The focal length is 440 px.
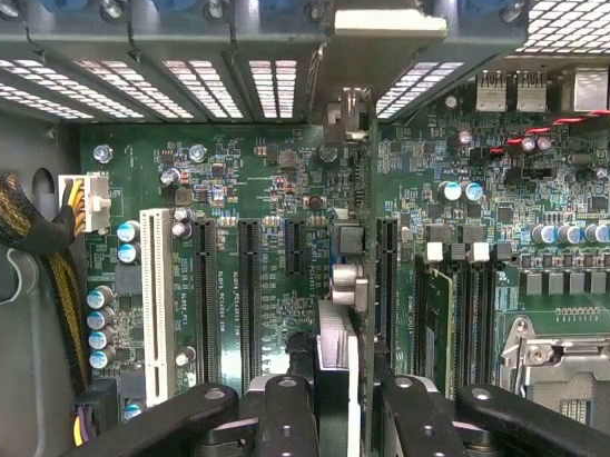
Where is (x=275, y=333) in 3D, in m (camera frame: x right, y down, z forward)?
(-0.013, 0.048, 0.202)

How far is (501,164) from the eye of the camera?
0.20 meters

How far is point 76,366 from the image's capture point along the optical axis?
7.63 inches

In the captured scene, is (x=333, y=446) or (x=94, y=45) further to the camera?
(x=333, y=446)

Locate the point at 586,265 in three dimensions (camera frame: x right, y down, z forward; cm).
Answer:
(13.3, 1.7, 20.4)

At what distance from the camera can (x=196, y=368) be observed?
0.653ft

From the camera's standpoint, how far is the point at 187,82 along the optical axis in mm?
123

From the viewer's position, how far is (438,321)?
179mm

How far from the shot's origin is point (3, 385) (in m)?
0.15

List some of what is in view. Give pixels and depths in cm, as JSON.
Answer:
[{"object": "green motherboard", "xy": [289, 207], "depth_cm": 19.8}, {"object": "gpu", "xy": [337, 368], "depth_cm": 11.8}]

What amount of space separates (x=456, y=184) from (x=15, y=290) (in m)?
0.18

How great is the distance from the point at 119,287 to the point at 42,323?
32 mm

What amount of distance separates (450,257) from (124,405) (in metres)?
0.16

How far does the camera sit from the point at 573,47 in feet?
0.51

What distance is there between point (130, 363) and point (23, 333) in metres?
0.05

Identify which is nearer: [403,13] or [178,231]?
[403,13]

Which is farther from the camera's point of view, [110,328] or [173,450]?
[110,328]

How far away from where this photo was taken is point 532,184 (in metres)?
0.20
